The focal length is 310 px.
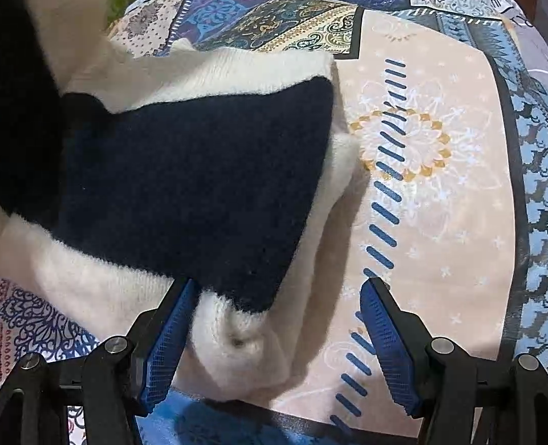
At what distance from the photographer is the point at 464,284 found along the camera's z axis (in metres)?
0.11

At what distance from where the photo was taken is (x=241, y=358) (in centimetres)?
10.3

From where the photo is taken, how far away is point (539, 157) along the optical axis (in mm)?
116

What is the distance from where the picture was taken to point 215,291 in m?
0.11

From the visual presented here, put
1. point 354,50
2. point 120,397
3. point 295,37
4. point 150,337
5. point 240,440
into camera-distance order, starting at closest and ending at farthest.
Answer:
point 120,397 < point 150,337 < point 240,440 < point 354,50 < point 295,37

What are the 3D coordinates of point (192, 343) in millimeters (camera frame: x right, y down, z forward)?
(-29, 43, 104)

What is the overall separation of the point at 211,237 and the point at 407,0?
408mm

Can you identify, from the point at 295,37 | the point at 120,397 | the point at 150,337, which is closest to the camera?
the point at 120,397

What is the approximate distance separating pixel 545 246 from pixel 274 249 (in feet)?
0.41

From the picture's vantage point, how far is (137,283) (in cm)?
11.6

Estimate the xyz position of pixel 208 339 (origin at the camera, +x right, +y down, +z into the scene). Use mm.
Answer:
(-22, 40, 101)

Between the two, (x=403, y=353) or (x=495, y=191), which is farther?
(x=495, y=191)

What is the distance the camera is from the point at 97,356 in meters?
0.07

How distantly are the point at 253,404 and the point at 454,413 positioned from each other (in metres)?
0.09

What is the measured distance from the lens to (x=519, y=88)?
0.13 m

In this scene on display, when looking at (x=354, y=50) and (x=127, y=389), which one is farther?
(x=354, y=50)

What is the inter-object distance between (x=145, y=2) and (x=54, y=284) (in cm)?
70.9

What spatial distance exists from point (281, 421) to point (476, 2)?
1.654 ft

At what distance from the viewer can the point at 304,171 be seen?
122 millimetres

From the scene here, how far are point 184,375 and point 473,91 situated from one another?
205 millimetres

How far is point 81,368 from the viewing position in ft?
0.22

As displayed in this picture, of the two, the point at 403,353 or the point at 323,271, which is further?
the point at 323,271

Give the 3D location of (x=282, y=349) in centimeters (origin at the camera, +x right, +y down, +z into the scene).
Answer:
(0.3, 4.9, 11.4)
